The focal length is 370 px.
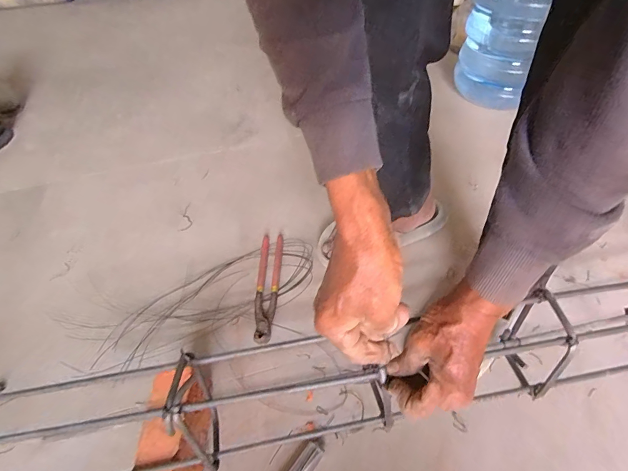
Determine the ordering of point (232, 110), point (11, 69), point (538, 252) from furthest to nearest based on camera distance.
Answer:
point (11, 69) > point (232, 110) > point (538, 252)

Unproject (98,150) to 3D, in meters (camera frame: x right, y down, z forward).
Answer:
(-0.558, -0.223, 0.997)

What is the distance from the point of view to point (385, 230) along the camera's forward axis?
0.27 m

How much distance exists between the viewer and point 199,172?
90.4 cm

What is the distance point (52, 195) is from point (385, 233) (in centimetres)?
91.4

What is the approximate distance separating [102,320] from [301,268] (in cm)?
34.3

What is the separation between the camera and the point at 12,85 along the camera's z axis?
3.753 feet

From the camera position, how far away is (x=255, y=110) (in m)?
1.04

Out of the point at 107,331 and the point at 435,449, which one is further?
the point at 107,331

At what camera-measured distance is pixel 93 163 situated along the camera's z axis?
3.153ft

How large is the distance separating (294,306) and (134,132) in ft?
2.36

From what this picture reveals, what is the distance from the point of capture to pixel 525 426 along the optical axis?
1.621ft

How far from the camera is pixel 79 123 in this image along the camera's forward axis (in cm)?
108.3

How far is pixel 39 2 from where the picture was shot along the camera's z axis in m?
1.59

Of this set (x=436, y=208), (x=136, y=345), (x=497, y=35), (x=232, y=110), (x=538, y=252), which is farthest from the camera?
(x=232, y=110)

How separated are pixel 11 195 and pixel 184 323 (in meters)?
0.59

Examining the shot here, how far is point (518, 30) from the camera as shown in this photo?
84.6 cm

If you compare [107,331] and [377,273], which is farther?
[107,331]

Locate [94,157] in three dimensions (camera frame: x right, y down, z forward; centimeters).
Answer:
(-55.8, -20.1, 97.9)

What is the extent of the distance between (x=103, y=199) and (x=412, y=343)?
2.609 feet

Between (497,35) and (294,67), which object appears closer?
(294,67)

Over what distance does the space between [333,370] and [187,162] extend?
63.8cm

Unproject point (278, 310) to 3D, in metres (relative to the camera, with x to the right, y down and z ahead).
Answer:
(-0.061, 0.133, 0.653)
